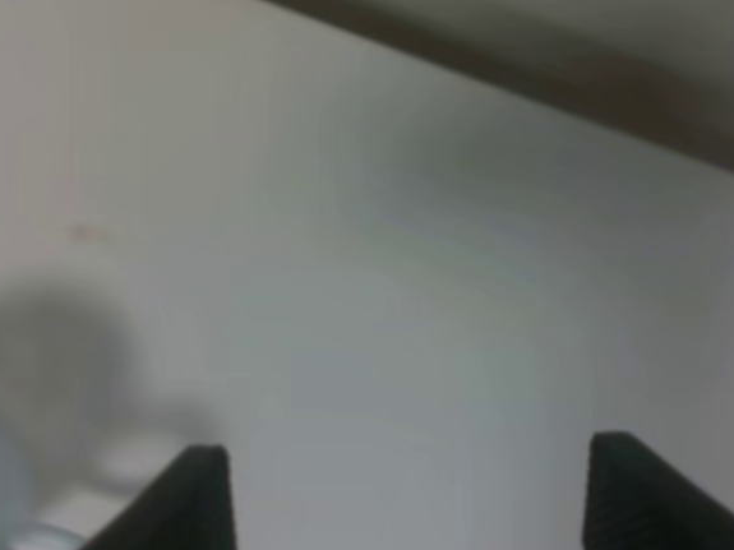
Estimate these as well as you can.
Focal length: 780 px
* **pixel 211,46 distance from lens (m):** 0.29
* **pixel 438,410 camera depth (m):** 0.30
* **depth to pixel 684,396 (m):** 0.32
